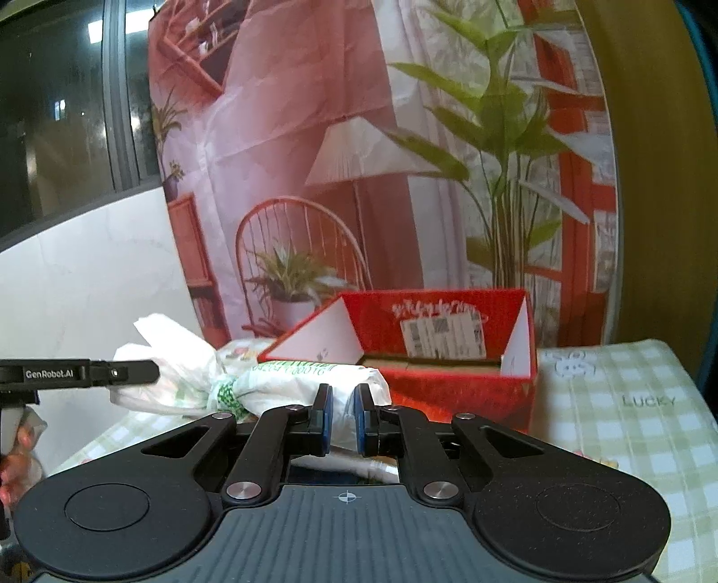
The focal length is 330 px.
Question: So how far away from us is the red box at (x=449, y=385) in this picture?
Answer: 285mm.

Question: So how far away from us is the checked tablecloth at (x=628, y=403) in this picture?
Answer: 317mm.

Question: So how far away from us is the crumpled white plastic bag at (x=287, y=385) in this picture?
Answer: 143mm.

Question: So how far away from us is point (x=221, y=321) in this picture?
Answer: 1056mm.

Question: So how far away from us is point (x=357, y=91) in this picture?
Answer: 543mm.

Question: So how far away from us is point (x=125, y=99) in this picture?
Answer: 1006mm.

